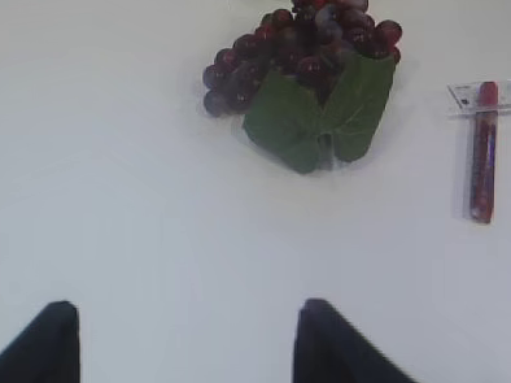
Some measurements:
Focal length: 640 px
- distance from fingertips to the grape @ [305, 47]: 389 millimetres
